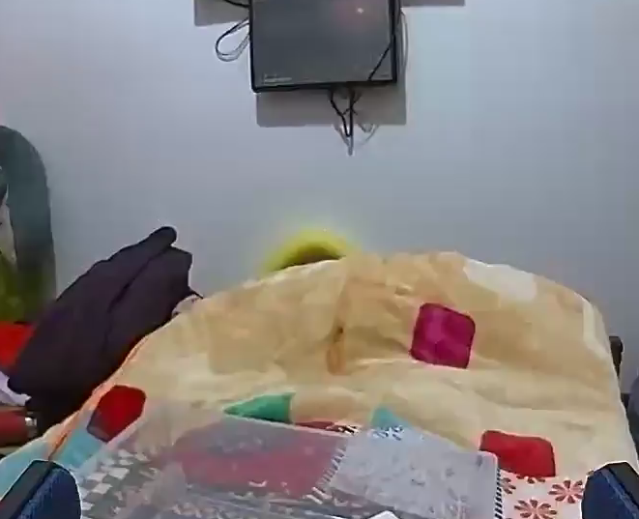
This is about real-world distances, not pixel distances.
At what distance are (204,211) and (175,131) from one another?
25.6cm

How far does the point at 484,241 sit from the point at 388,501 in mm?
1232

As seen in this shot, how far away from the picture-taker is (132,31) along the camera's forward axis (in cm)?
168.2

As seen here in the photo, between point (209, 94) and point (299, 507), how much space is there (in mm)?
1447

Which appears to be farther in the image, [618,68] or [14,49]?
[14,49]

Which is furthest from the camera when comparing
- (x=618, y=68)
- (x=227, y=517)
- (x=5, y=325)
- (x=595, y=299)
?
(x=595, y=299)

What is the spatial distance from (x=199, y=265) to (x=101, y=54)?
744 millimetres

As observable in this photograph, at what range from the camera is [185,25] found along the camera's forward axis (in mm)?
1646

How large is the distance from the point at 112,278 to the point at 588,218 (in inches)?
48.31

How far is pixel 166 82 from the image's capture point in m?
1.700

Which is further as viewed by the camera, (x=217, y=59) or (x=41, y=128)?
(x=41, y=128)

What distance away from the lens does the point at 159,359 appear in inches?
34.12

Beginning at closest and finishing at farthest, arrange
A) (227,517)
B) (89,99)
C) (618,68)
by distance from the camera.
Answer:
(227,517) → (618,68) → (89,99)

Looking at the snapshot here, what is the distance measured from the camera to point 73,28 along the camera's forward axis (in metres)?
1.716

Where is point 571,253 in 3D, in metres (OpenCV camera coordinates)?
(0.702, -0.024, 1.566)

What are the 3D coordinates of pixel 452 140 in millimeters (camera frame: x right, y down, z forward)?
(358, -324, 1570)

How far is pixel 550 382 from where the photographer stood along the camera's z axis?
29.76 inches

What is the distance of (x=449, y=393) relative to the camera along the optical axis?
0.711 meters

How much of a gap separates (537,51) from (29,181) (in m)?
1.566

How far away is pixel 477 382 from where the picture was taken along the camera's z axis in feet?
2.441

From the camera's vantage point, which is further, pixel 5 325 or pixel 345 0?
pixel 345 0

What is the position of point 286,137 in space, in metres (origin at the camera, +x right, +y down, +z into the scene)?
(-0.093, -0.345, 1.667)

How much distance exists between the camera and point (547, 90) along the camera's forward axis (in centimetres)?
147.8
